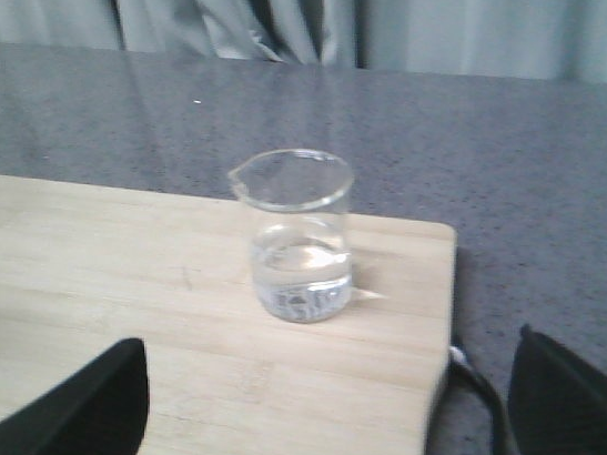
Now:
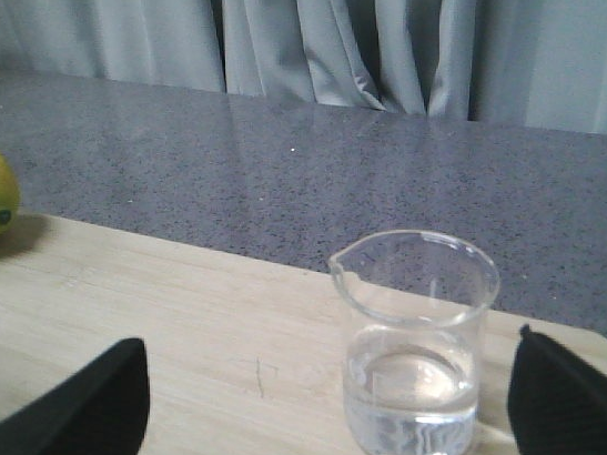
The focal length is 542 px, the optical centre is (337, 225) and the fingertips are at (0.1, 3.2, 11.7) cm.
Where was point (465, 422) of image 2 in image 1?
[342, 286]
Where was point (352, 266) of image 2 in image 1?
[246, 179]
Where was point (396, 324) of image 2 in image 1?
[282, 214]
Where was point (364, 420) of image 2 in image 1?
[270, 291]
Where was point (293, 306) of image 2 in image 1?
[209, 227]
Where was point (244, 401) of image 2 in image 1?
[176, 294]
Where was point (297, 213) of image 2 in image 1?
[207, 157]
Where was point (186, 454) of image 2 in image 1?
[134, 331]
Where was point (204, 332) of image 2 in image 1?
[136, 251]
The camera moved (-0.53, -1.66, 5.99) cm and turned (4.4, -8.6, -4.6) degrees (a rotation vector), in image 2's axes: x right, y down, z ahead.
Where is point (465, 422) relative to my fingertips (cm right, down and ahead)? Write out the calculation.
In image 1: (342, 286)
Lens distortion: small
Corrected for the turn = (342, 286) rotated by (-4.4, 8.6, 4.6) degrees = (418, 333)
Parallax in y = 333 − 422 = -89 px
Pixels from centre = 333 − 225 = 108 px
Depth = (focal length × move down − pixels from centre × move ahead) ÷ parallax = (542 × (-1.66) − 108 × 5.99) ÷ (-89) = (-899.72 − 646.92) ÷ (-89) = -1546.64 ÷ (-89) = 17.4 cm
Right of the camera = (x − centre x) × depth ÷ focal length = (465 − 337) × 17.4 ÷ 542 = 4.1 cm
Down from the camera = (y − centre y) × depth ÷ focal length = (422 − 225) × 17.4 ÷ 542 = 6.3 cm
Offset = (right, down, depth) − fingertips = (4.1, 6.3, 17.4) − (0.1, 3.2, 11.7) = (4.0, 3.1, 5.7) cm
Between the fingers? no
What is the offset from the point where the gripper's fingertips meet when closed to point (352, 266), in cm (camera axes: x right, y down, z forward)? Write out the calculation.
In image 1: (246, 179)
Lens distortion: small
Corrected for the turn = (246, 179) rotated by (-4.4, 8.6, 4.6) degrees = (331, 217)
Parallax in y = 217 − 266 = -49 px
Pixels from centre = 217 − 225 = -8 px
Depth = (focal length × move down − pixels from centre × move ahead) ÷ parallax = (542 × (-1.66) − (-8) × 5.99) ÷ (-49) = (-899.72 − (-47.92)) ÷ (-49) = -851.8 ÷ (-49) = 17.4 cm
Right of the camera = (x − centre x) × depth ÷ focal length = (352 − 337) × 17.4 ÷ 542 = 0.5 cm
Down from the camera = (y − centre y) × depth ÷ focal length = (266 − 225) × 17.4 ÷ 542 = 1.3 cm
Offset = (right, down, depth) − fingertips = (0.5, 1.3, 17.4) − (0.1, 3.2, 11.7) = (0.4, -1.9, 5.7) cm
Between the fingers? no
